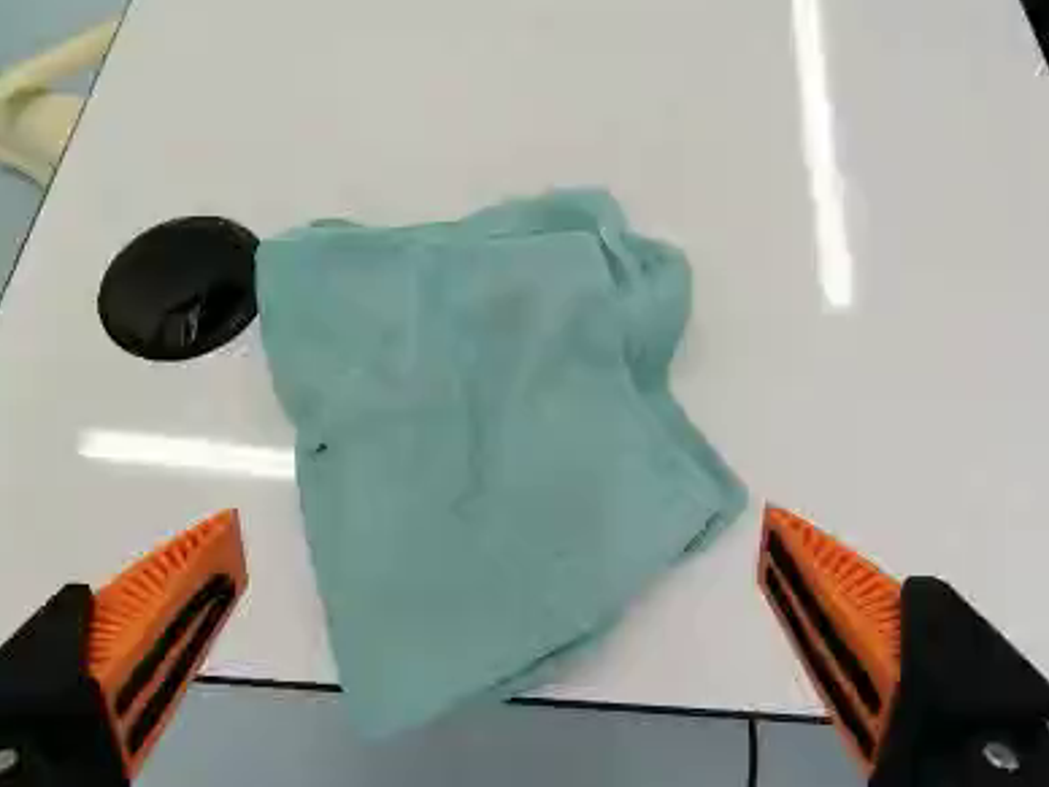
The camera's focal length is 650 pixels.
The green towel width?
16.6 cm
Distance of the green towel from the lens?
25.9 cm
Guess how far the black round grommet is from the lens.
33.7 cm
